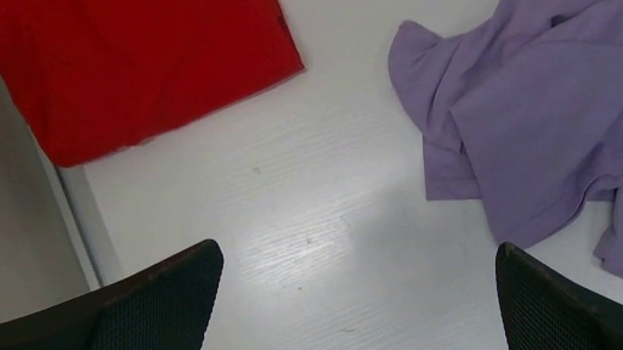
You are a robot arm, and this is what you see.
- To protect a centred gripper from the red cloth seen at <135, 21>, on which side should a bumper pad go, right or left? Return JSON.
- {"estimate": "left"}
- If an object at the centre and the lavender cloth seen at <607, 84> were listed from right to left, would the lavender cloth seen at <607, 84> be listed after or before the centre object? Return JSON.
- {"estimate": "before"}
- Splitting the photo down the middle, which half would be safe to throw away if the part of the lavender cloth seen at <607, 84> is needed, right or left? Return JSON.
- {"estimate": "left"}
